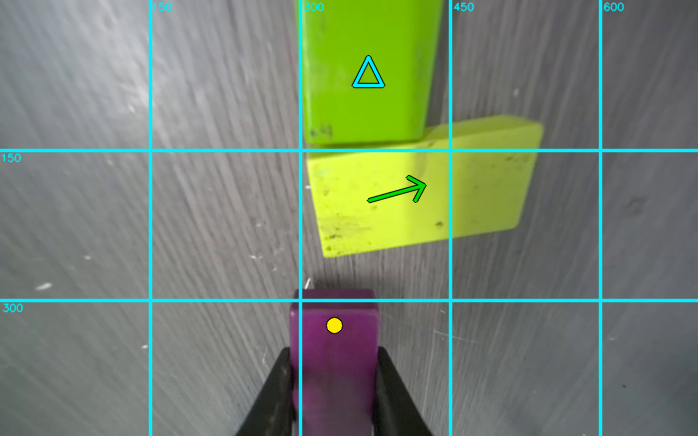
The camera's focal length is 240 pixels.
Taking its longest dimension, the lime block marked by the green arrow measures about 6 centimeters.
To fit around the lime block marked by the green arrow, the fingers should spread 3 centimeters.
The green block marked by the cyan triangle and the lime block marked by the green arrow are 3 centimeters apart.
